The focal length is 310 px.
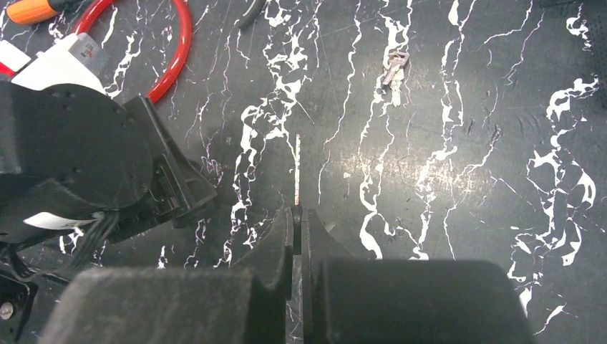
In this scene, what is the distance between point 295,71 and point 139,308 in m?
0.321

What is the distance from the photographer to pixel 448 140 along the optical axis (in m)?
0.284

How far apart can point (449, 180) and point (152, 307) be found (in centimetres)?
28.9

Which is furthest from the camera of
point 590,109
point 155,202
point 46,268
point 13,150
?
point 46,268

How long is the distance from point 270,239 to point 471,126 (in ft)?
0.826

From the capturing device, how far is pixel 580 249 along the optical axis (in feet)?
0.823

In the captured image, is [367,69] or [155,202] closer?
[155,202]

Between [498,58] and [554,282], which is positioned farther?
[498,58]

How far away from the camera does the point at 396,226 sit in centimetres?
28.6

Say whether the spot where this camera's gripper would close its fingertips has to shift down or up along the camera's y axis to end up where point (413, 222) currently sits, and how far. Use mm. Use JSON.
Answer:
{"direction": "down", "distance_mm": 26}

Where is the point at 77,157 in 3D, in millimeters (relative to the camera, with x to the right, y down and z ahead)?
(-90, -7, 122)

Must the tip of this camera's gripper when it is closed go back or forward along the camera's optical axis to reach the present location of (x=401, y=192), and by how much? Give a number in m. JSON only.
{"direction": "forward", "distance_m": 0.139}

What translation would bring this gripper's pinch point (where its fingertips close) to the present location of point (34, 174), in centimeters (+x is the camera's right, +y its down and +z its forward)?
(-8.5, -1.8, -4.4)

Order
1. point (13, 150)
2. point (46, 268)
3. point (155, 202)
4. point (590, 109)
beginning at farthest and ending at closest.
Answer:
point (46, 268)
point (590, 109)
point (155, 202)
point (13, 150)

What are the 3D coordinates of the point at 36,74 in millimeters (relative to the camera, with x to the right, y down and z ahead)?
(-186, -70, 214)

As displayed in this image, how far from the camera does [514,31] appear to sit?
28.2 centimetres

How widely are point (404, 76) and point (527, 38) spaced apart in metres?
0.112

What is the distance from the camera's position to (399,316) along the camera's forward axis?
1.21 inches

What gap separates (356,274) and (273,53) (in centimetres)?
33.7

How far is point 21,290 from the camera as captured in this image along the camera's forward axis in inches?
14.65

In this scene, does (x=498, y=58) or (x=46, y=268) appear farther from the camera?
(x=46, y=268)

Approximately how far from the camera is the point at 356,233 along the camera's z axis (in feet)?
0.962

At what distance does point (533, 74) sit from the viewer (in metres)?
0.275

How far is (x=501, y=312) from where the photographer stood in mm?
31

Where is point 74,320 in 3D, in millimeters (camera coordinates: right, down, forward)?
(-23, 15, 31)

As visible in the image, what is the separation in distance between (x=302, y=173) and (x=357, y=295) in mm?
281

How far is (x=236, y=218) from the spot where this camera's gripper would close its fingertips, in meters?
0.187
